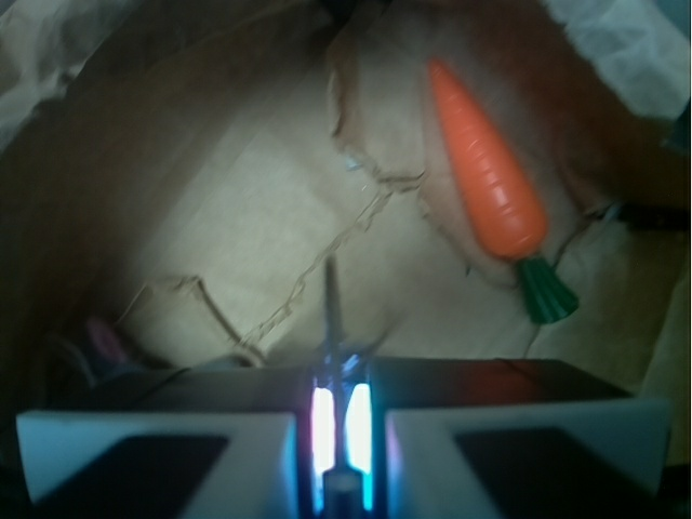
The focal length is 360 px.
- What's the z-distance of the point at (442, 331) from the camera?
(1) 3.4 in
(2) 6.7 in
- 2
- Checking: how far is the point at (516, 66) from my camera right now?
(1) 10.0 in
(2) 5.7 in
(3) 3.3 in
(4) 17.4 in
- 2
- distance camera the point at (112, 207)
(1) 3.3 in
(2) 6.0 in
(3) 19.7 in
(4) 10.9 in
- 2
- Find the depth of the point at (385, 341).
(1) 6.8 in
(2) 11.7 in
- 1
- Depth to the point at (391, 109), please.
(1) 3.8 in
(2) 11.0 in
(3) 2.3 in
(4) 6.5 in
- 4
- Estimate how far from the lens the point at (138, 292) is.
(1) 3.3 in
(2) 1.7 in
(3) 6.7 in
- 3
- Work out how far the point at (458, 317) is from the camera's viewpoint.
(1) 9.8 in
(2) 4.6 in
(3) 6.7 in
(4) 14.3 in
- 3
